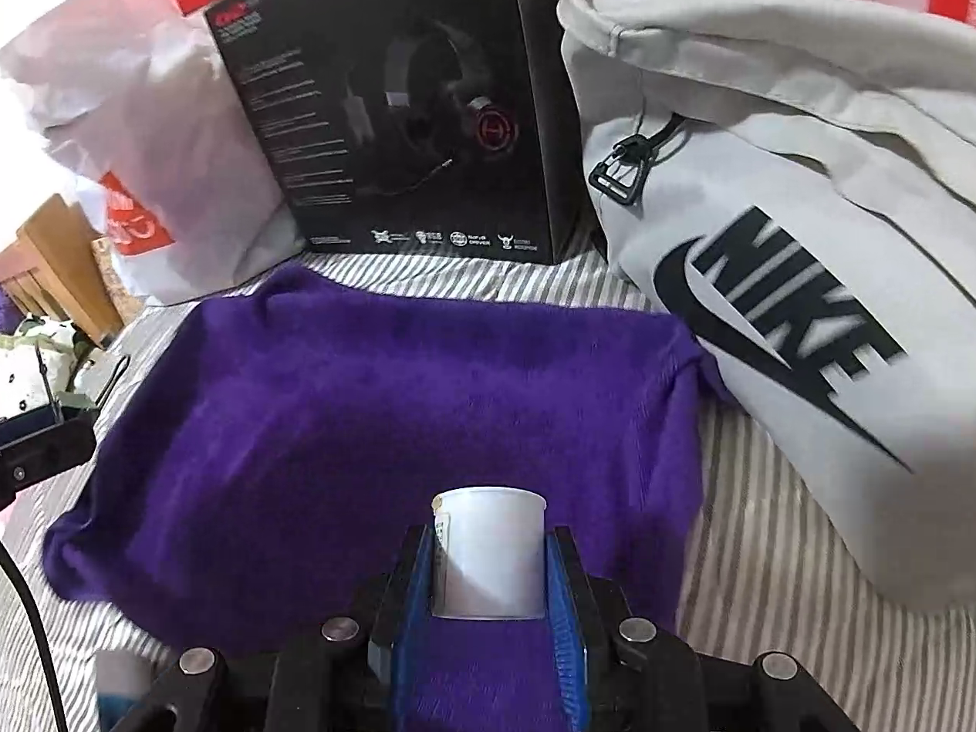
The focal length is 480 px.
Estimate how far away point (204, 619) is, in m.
0.194
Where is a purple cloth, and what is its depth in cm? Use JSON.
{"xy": [363, 419], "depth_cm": 24.9}
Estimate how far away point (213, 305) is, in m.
0.296
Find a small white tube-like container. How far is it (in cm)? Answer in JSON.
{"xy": [491, 550], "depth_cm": 10.5}
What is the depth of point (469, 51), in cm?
19.2
